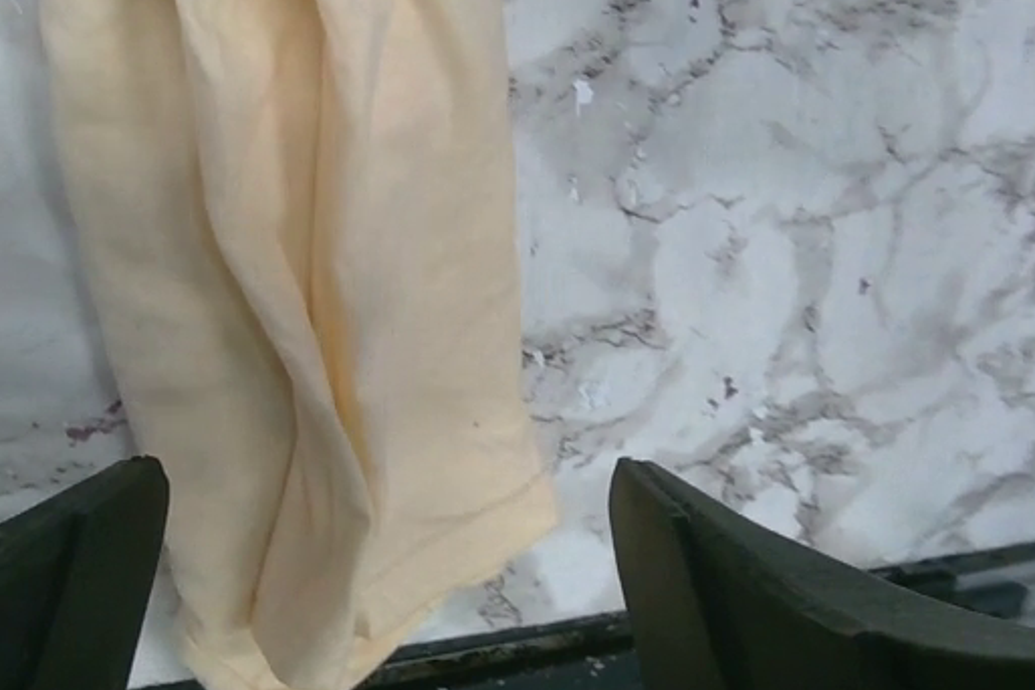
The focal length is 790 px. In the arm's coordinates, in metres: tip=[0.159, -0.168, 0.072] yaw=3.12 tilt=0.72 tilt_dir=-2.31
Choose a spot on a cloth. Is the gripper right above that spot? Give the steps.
Cloth: pixel (279, 55)
Spot straight below the gripper: (322, 424)
Offset right in the image ≈ -0.002 m
Offset up in the image ≈ 0.075 m
Image right, in the arm's axes = (cos(yaw), sin(yaw)) = (cos(3.12), sin(3.12)) = (-1.000, 0.022)
Image up, in the arm's axes = (-sin(yaw), cos(yaw)) = (-0.022, -1.000)
Move = offset right × image right + offset up × image up = -0.002 × (-1.000, 0.022) + 0.075 × (-0.022, -1.000) = (0.000, -0.075) m
New position = tip + move = (0.159, -0.168) + (0.000, -0.075) = (0.159, -0.243) m
Distance to move = √(0.000² + (-0.075)²) = 0.075 m
Lined up (within 0.02 m)? 0.075 ≥ 0.02, so no
